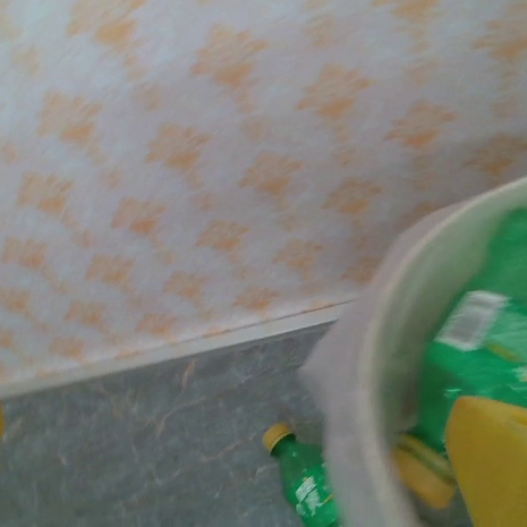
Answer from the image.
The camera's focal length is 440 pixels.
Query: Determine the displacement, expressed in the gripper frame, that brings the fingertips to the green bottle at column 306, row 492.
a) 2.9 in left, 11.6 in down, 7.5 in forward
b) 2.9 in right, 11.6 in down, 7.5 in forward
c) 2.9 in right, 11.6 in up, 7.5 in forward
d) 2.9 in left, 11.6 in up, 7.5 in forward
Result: b
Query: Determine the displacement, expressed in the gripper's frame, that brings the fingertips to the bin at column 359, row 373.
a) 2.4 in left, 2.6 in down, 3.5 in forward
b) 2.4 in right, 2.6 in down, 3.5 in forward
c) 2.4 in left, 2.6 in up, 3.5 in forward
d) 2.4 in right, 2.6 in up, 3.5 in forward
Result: b
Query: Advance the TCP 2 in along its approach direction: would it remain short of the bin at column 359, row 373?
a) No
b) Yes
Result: b
